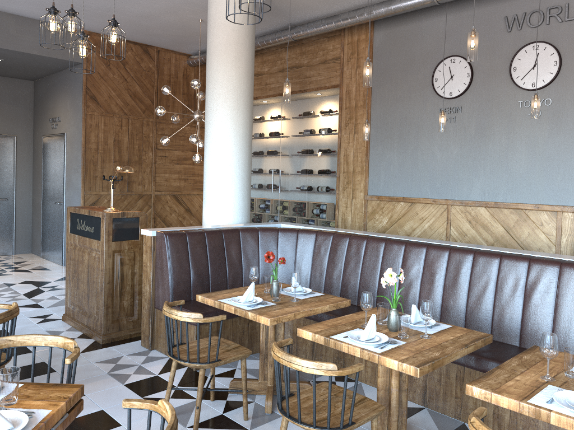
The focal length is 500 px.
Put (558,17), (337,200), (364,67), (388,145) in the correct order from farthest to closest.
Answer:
(337,200) → (388,145) → (558,17) → (364,67)

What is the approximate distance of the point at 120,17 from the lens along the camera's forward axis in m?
7.59

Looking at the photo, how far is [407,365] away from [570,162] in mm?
4086

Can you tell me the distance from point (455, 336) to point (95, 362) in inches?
123

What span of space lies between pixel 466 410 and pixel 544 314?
2.89ft

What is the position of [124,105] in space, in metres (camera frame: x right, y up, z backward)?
(-2.90, 1.58, -8.85)

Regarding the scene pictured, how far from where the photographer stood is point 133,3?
22.8 feet

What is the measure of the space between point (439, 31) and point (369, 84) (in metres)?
2.75

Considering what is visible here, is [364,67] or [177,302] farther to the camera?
[364,67]

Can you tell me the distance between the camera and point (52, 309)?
20.0 feet

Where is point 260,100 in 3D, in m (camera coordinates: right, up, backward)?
(-0.50, 1.74, -9.25)

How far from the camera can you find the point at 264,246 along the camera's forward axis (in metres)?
5.27

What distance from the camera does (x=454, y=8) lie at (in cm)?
646

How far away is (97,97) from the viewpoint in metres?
8.51

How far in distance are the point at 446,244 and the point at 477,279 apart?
1.54ft

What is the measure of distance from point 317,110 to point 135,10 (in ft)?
10.4

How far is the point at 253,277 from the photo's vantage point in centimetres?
389

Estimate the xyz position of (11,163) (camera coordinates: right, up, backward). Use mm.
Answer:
(-5476, 599, -9872)

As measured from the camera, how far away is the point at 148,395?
3793 mm

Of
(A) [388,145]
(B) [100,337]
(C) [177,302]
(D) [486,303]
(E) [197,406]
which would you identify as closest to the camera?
(E) [197,406]

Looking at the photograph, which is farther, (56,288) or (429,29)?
(56,288)

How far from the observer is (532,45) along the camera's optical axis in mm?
5741

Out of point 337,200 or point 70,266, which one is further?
point 337,200
